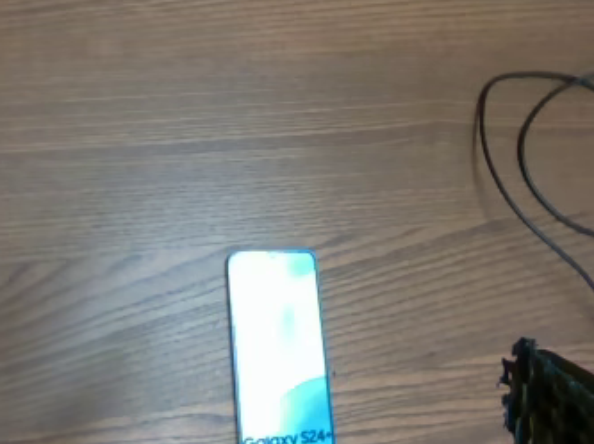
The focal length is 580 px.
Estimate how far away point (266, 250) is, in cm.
48.8
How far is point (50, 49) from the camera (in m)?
0.497
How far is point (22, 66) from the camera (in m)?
0.487
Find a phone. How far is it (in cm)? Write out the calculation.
Location: (282, 393)
Edges: (234, 358), (323, 351)
Span in the image = sqrt((323 - 234)**2 + (358 - 351)**2) = 89 px
Real span ~ 7.3 cm
Distance from the camera = focal length * real span / span in the image = 580 * 7.3 / 89 = 47.6 cm
